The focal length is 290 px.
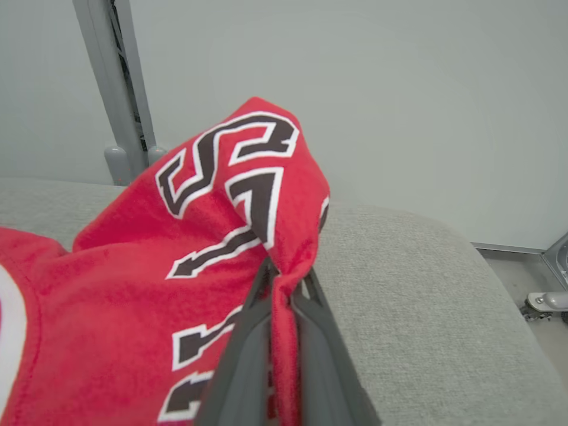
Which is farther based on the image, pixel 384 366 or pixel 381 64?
pixel 381 64

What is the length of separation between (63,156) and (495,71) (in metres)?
0.74

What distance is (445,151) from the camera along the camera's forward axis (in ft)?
1.80

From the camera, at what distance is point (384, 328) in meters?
0.22

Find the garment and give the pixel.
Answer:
(235, 201)

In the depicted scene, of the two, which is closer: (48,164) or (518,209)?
(48,164)

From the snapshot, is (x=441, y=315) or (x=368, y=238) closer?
(x=441, y=315)

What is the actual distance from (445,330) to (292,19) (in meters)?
0.41

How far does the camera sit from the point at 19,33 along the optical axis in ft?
1.22

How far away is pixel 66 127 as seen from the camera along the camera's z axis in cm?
47.6

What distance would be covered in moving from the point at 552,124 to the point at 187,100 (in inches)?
24.96

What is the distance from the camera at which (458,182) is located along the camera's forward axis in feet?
1.99

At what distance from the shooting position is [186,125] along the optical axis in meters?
0.50

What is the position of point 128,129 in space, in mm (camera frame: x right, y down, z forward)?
(-268, -144, 497)

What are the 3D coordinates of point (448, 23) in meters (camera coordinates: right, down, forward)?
(0.228, -0.262, 0.398)

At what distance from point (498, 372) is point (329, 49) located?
16.57 inches

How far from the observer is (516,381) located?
0.707 feet

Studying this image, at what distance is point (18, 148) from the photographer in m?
0.49
